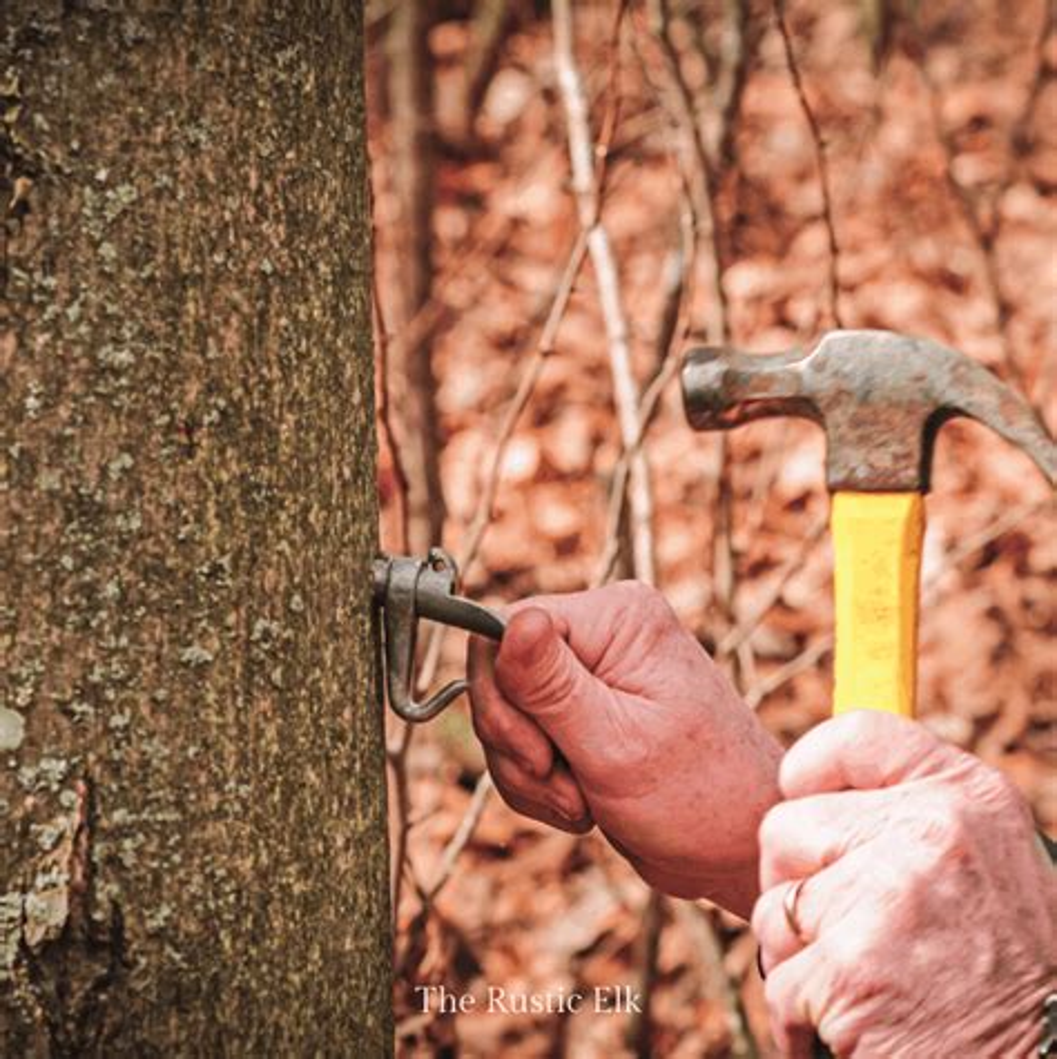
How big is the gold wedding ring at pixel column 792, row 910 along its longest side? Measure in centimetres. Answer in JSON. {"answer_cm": 2.0}
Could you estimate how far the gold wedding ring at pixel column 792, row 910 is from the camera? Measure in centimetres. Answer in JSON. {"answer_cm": 92.8}
